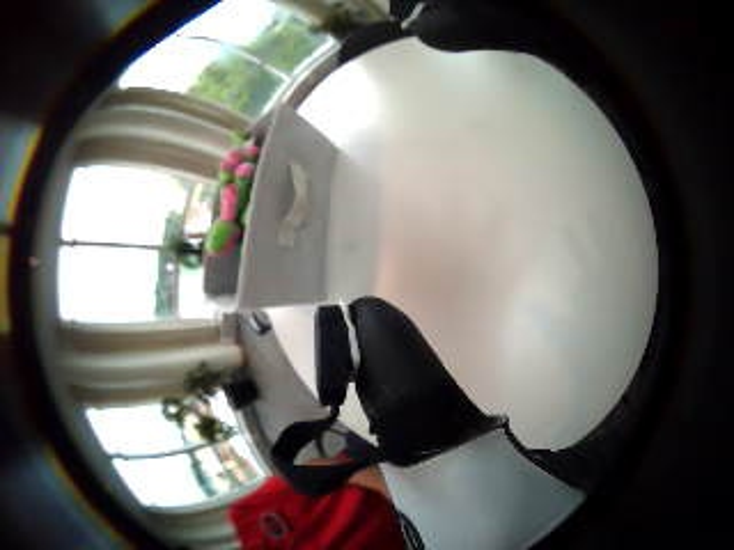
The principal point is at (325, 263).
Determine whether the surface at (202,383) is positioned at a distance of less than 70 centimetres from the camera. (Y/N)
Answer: N
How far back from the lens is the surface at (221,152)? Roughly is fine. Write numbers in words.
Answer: two hundred two centimetres
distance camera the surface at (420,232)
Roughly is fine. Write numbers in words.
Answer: twenty-two centimetres
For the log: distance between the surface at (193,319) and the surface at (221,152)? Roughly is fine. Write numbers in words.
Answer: two hundred thirty-four centimetres
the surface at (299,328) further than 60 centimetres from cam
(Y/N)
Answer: N
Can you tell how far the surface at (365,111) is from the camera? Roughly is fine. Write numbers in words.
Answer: thirty-one centimetres
